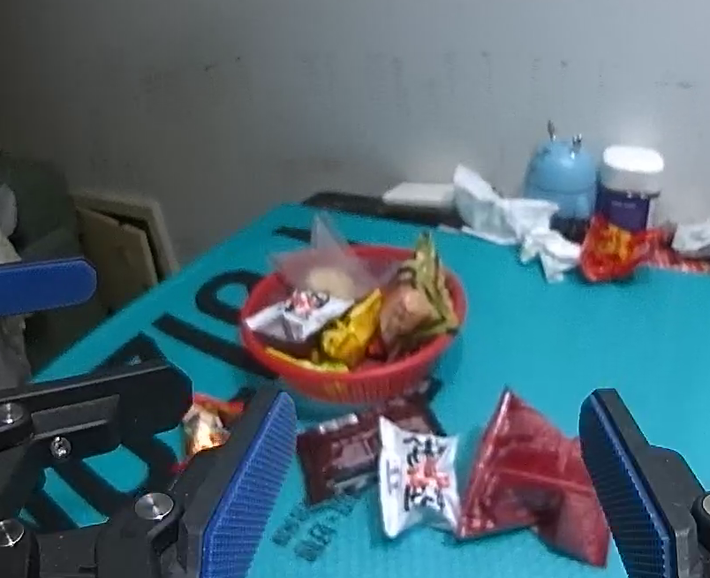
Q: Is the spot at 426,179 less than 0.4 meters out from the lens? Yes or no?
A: no
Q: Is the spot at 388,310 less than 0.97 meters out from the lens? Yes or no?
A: yes
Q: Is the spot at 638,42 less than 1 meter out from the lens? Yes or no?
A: yes
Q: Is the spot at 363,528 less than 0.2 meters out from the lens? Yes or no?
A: no
